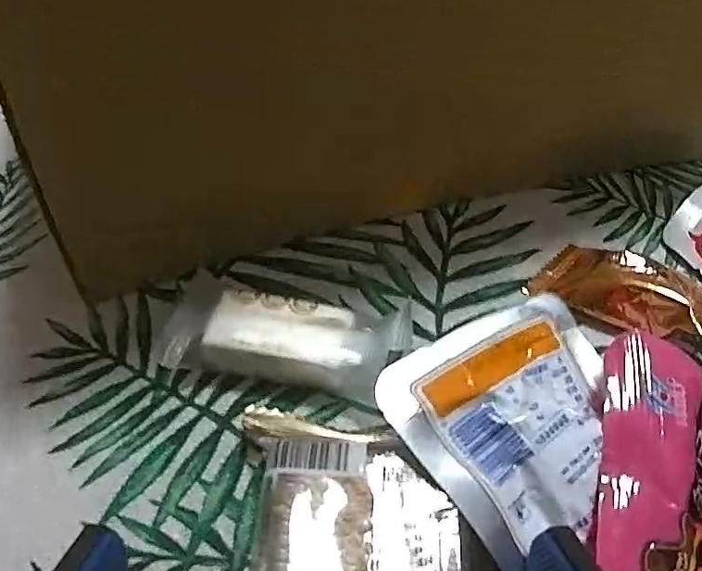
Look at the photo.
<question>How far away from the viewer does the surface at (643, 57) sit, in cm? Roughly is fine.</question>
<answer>19 cm</answer>
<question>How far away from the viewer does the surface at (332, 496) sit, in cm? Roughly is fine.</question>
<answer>11 cm</answer>
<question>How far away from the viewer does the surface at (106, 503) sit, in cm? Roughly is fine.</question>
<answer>13 cm</answer>
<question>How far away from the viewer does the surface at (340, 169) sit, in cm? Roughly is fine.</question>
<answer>18 cm</answer>
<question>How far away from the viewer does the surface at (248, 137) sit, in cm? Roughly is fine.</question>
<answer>16 cm</answer>
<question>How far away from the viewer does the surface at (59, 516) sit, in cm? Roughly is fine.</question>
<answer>12 cm</answer>
